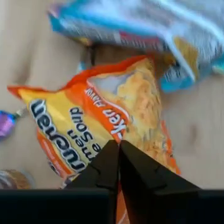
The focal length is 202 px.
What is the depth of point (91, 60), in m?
0.201
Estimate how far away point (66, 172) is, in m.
0.123
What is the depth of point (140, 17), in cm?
13.3
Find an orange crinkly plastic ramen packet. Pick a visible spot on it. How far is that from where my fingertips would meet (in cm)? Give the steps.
Where the fingertips would meet: at (117, 147), depth ≈ 10.9 cm
Orange crinkly plastic ramen packet: at (103, 134), depth ≈ 11.9 cm
Ahead = object depth − fingertip depth = 11.9 − 10.9 = 1.0 cm
Right of the fingertips ≈ -0.7 cm
Down from the fingertips ≈ -0.6 cm
Distance = √(ahead² + right² + down²) = √(1.0² + (-0.7)² + (-0.6)²) = 1.4 cm
